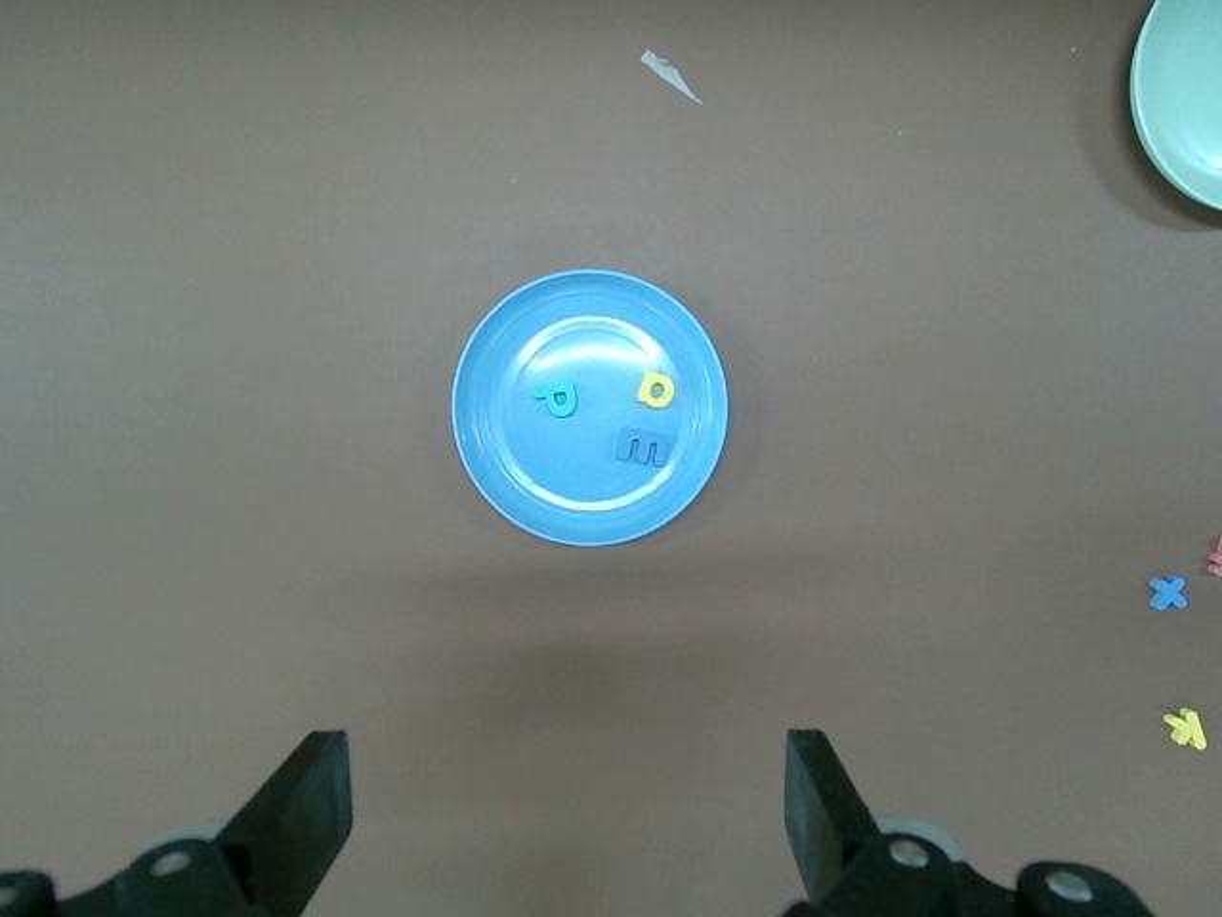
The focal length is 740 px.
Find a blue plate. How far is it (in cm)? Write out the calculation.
Location: (573, 493)
Endpoints: (451, 407), (728, 407)
Apparent size = 728 − 451 = 277 px
True size ≈ 20.0 cm
Depth = focal length × true size ÷ apparent size = 740 × 20.0 ÷ 277 = 53.4 cm
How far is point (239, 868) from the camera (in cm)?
11.1
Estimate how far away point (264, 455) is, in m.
0.558
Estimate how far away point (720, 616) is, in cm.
57.3
